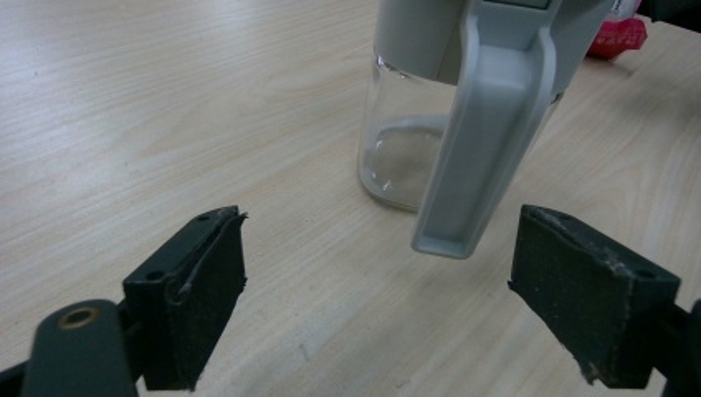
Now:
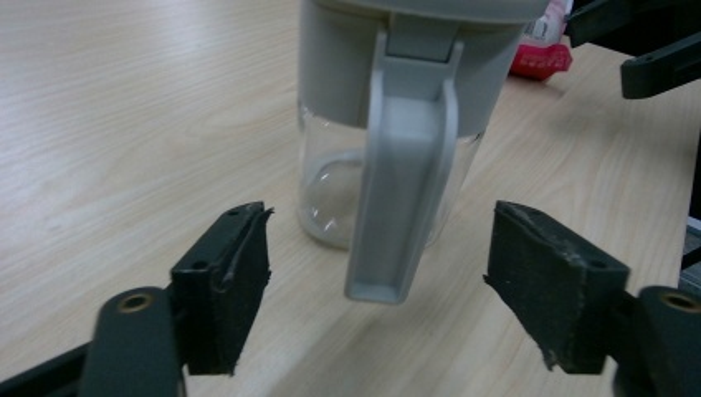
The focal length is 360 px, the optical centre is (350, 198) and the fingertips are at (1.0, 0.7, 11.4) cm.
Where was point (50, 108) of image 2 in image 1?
[119, 67]
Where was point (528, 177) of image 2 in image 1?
[590, 156]
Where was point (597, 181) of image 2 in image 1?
[668, 163]
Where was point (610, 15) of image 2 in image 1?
out of view
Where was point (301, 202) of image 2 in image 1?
[363, 162]
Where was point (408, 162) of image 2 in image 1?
[497, 110]
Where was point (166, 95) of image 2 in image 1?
[230, 57]
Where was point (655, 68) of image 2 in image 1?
out of view
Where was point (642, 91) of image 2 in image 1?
out of view
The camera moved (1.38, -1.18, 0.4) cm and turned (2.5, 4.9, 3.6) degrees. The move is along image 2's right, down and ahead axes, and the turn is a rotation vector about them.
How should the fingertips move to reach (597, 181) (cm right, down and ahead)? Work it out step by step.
Match in image 1: (668, 163)
Lens distortion: small
With the camera's turn undone = (668, 163) rotated by (-2.5, -4.9, -3.6) degrees = (614, 163)
Parallax in y = 163 − 181 = -18 px
Pixels from centre = 163 − 198 = -35 px
Depth = (focal length × move down − pixels from centre × move ahead) ÷ parallax = (360 × (-1.18) − (-35) × 0.4) ÷ (-18) = (-424.8 − (-14)) ÷ (-18) = -410.8 ÷ (-18) = 22.8 cm
Right of the camera ≈ 15.8 cm
Down from the camera ≈ -1.1 cm
Offset = (right, down, depth) − fingertips = (15.8, -1.1, 22.8) − (1.0, 0.7, 11.4) = (14.8, -1.8, 11.4) cm
Between the fingers? no
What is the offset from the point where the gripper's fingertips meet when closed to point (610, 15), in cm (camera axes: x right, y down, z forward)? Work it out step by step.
Match in image 1: out of view, so can't triangulate
Depth ≈ 23.8 cm
Right of the camera ≈ 17.4 cm
Down from the camera ≈ -12.3 cm
Offset = (right, down, depth) − fingertips = (17.4, -12.3, 23.8) − (1.0, 0.7, 11.4) = (16.4, -13.0, 12.4) cm
Between the fingers? no
